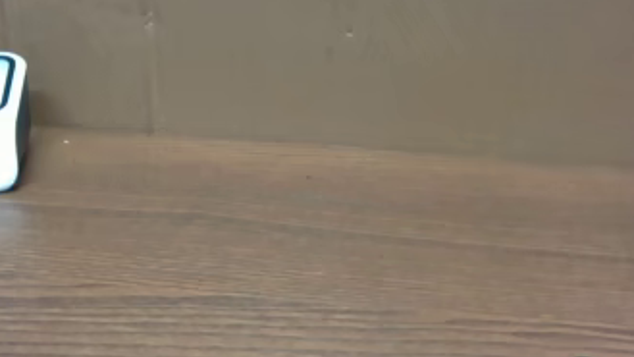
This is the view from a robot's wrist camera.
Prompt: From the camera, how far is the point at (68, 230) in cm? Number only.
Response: 46.0

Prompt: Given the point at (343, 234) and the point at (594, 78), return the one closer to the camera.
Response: point at (343, 234)

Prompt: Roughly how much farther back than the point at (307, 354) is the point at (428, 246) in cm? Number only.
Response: 11.4

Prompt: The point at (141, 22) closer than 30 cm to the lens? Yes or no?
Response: no

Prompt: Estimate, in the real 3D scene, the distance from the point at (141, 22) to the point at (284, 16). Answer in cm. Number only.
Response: 13.8

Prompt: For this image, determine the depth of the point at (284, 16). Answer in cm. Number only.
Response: 57.9

